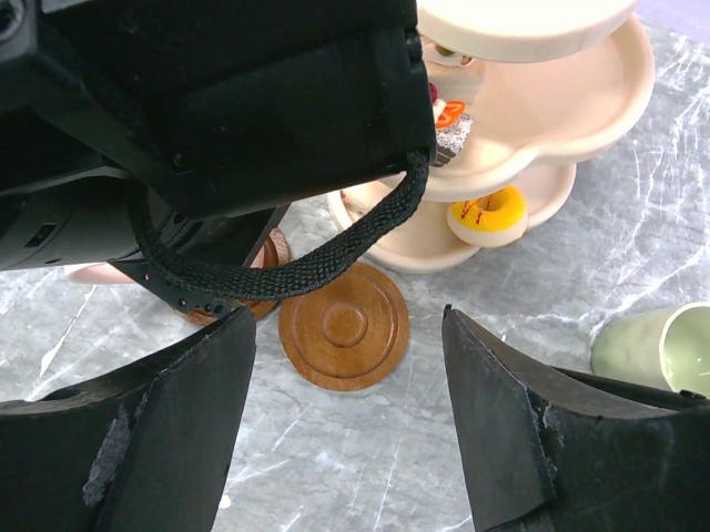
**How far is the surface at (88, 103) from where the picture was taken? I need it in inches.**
About 2 inches.

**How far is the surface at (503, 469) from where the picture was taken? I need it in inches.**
About 3 inches.

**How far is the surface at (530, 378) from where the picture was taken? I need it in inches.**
About 3 inches.

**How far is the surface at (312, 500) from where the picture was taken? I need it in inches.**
About 13 inches.

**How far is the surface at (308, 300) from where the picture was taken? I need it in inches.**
About 14 inches.

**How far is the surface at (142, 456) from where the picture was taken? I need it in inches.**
About 3 inches.

